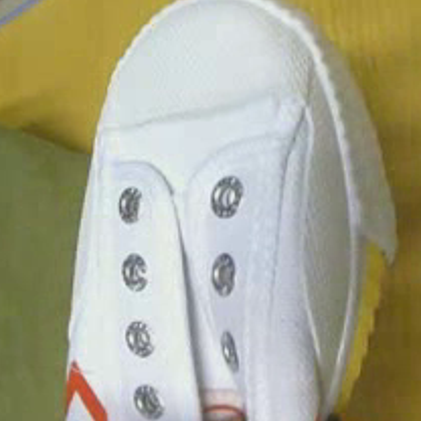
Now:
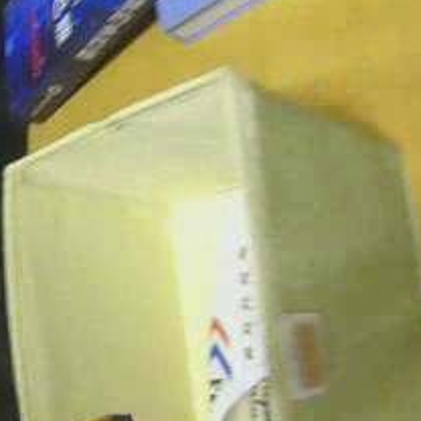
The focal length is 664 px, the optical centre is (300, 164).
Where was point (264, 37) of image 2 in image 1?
[16, 49]
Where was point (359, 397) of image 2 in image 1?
out of view
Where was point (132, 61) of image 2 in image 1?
out of view
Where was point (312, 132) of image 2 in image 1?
out of view
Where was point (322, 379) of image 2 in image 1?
out of view
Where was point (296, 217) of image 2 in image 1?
out of view
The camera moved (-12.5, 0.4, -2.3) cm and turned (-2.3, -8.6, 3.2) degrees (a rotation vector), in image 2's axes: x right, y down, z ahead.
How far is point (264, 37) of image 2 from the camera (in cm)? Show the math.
Same point in image 1: (16, 49)
Lens distortion: too large to triangulate
Depth ≈ 52.5 cm
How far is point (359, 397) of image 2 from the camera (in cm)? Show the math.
Same point in image 1: out of view, so can't triangulate
Depth ≈ 29.7 cm
